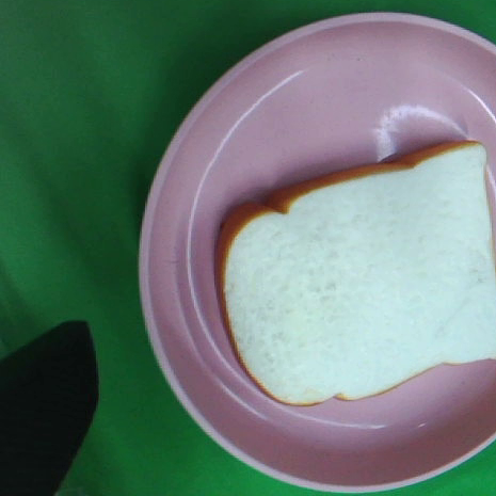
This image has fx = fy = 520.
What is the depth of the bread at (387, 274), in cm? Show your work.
Physical size ≈ 12.8 cm
Edge pixels: (224, 317), (492, 247)
Size in pixels = √((492 - 224)² + (317 - 247)²) = 277 px
Distance = focal length · physical size / size in pixels = 520 · 12.8 / 277 = 24.0 cm
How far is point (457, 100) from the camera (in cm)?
24.4
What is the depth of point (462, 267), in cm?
24.1
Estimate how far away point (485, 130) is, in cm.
25.1
